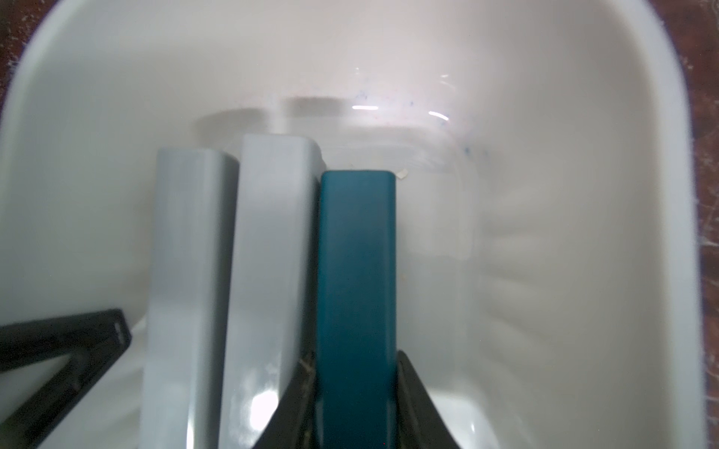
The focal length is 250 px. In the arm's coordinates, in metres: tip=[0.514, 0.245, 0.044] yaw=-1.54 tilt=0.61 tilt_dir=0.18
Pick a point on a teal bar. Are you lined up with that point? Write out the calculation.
Teal bar: pixel (358, 260)
Spot straight below the gripper: (355, 365)
Gap right in the image ≈ 0.003 m
Gap up in the image ≈ 0.036 m
Image right, in the arm's axes = (cos(yaw), sin(yaw)) = (cos(-1.54), sin(-1.54)) = (0.031, -1.000)
Image up, in the arm's axes = (-sin(yaw), cos(yaw)) = (1.000, 0.031)
Move = gap right × image right + gap up × image up = 0.003 × (0.031, -1.000) + 0.036 × (1.000, 0.031) = (0.036, -0.002) m
Goal = tip + move = (0.514, 0.245) + (0.036, -0.002) = (0.550, 0.243) m
Length of the move = √(0.036² + (-0.002)²) = 0.036 m
Lined up (within 0.02 m)? 0.036 ≥ 0.02, so no
